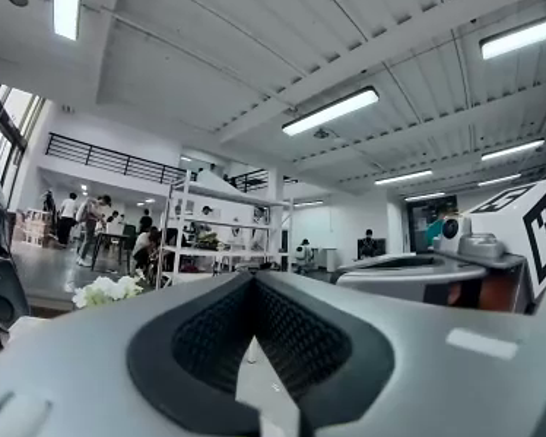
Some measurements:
Please tell me whether the spot at x=445, y=142 or the flowers at x=107, y=293 is farther from the camera.
=> the spot at x=445, y=142
Using depth, how far is the flowers at x=107, y=293 from the spot at x=320, y=84 (feet)?
=> 7.8 feet
In terms of distance to the camera, which is greater: the spot at x=359, y=170 or the spot at x=371, y=98?
=> the spot at x=359, y=170
Let me know whether the spot at x=212, y=143 is farther from the camera than 6.6 feet.
=> yes
Please tell me whether the spot at x=394, y=135 or the spot at x=320, y=84 is farther from the camera.
=> the spot at x=394, y=135
